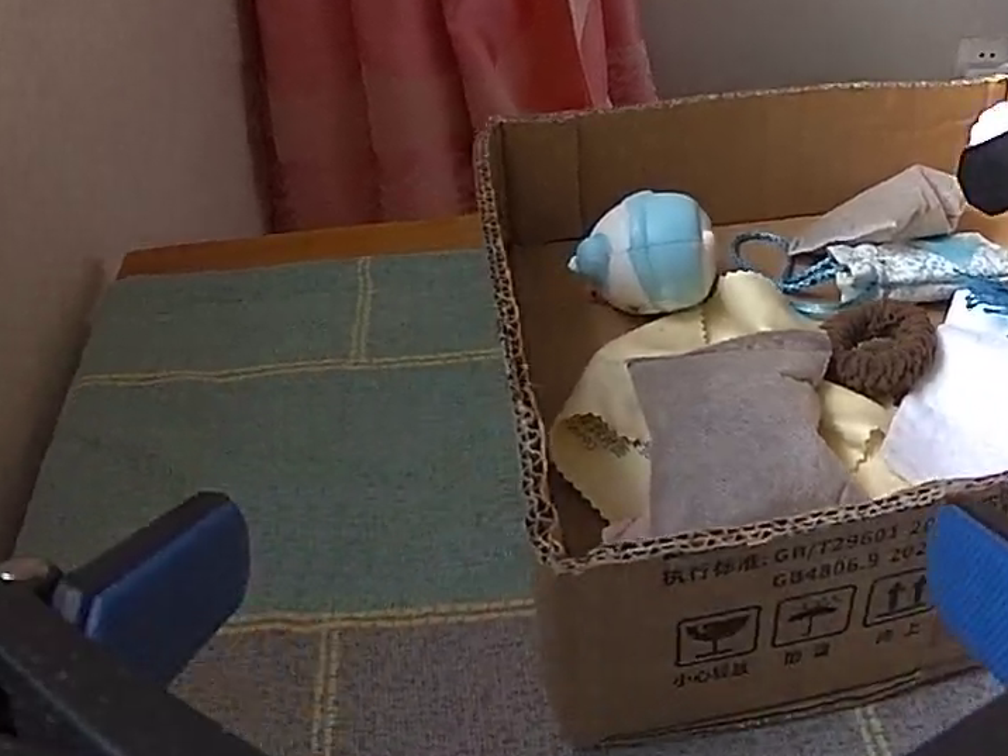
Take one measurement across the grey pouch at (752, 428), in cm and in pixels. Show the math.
Real span ≈ 5.3 cm
Opposite edges: (647, 446), (820, 417)
Span in pixels = √((820 - 647)² + (446 - 417)²) = 175 px
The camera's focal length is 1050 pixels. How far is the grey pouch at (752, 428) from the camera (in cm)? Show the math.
Depth = focal length × real span / span in pixels = 1050 × 5.3 / 175 = 31.8 cm
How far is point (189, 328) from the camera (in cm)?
42.5
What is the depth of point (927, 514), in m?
0.227
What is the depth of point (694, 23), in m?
1.274
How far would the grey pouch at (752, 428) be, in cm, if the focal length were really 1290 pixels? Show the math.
Depth = focal length × real span / span in pixels = 1290 × 5.3 / 175 = 39.1 cm
